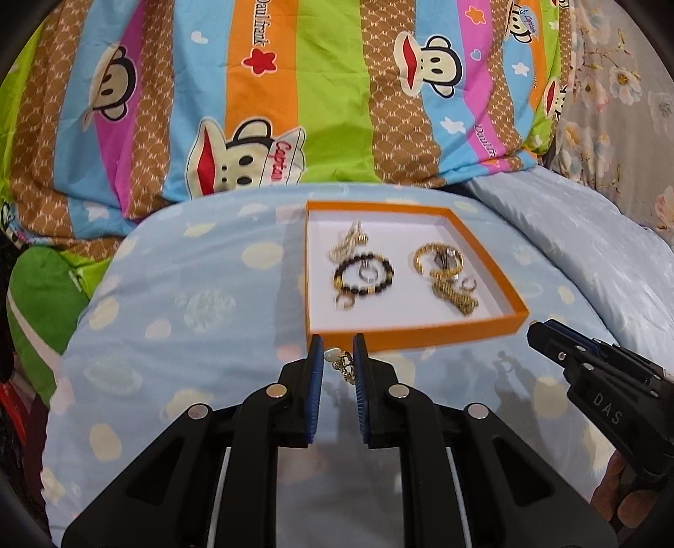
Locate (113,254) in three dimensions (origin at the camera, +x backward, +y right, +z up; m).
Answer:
(-0.366, -0.435, 0.038)

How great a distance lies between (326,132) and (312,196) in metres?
0.139

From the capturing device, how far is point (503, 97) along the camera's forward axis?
1.724 ft

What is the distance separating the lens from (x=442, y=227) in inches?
14.03

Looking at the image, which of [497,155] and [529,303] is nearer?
[529,303]

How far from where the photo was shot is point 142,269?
0.799 ft

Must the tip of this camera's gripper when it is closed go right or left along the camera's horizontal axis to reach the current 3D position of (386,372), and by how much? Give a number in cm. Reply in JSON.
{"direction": "right", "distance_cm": 1.9}

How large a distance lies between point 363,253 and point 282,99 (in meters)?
0.336

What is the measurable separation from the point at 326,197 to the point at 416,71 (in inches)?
16.02

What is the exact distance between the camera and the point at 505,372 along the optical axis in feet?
0.593

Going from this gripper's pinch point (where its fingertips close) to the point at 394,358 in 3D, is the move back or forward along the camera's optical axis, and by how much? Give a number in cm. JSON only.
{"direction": "forward", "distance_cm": 6.3}

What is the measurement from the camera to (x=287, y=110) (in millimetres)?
396

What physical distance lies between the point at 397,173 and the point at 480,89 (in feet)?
1.366

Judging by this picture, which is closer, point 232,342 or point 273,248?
point 232,342

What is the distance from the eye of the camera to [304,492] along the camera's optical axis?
0.115 metres

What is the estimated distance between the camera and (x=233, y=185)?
403mm

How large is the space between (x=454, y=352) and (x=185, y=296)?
0.256 m

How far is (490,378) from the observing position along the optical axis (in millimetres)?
177

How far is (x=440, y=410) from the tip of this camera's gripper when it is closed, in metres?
0.070

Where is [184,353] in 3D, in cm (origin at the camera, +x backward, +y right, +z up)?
(-18.1, -12.6, -6.6)

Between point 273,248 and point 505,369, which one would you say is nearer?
point 505,369

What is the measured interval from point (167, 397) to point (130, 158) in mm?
485

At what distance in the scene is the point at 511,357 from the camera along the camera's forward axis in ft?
0.629

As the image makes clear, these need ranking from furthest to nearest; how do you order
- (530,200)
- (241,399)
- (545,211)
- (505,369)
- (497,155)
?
(497,155) > (530,200) > (545,211) > (505,369) > (241,399)

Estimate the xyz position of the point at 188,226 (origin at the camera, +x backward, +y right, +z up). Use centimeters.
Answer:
(-31.3, -20.6, 6.6)

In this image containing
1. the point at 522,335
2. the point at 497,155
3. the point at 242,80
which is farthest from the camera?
the point at 497,155

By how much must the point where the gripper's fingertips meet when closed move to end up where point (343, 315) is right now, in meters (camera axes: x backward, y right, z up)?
(-0.095, 0.006, -0.002)
